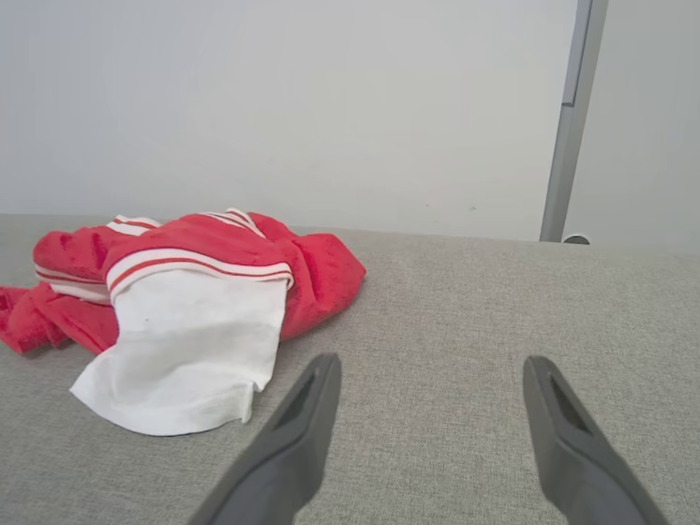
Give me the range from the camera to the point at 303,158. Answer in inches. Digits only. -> 26.0
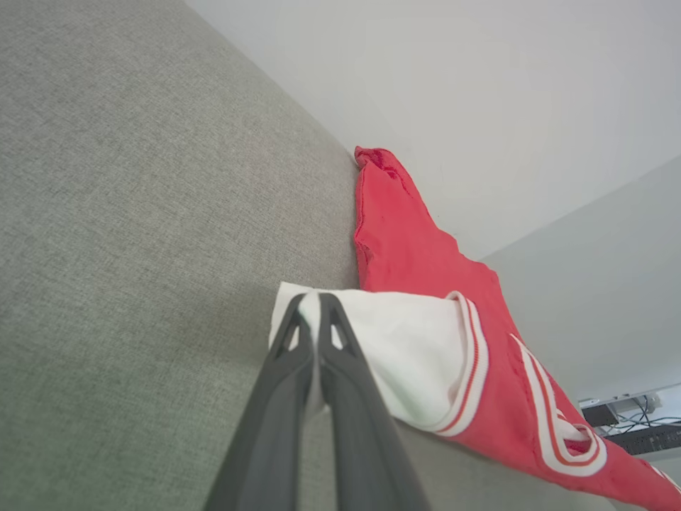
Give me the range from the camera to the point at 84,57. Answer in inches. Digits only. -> 7.6
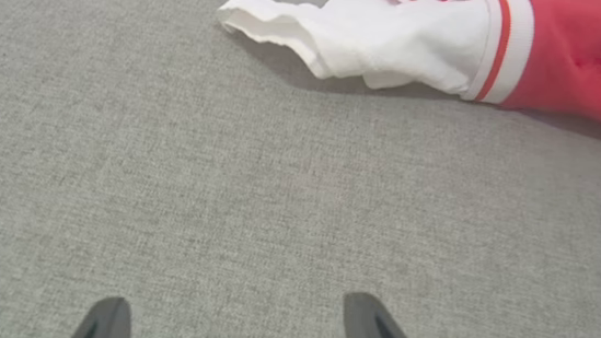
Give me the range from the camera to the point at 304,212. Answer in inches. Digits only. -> 7.6
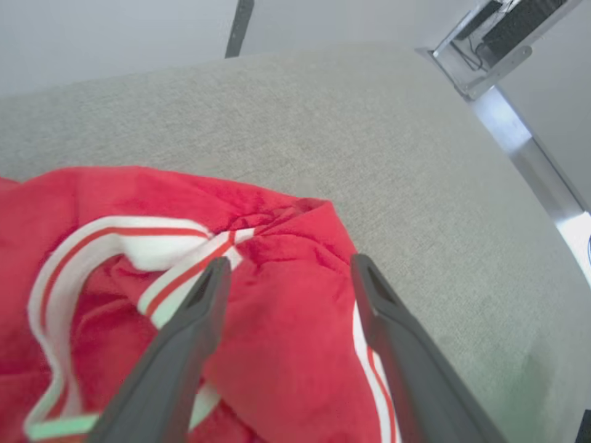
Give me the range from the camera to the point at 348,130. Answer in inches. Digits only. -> 11.8
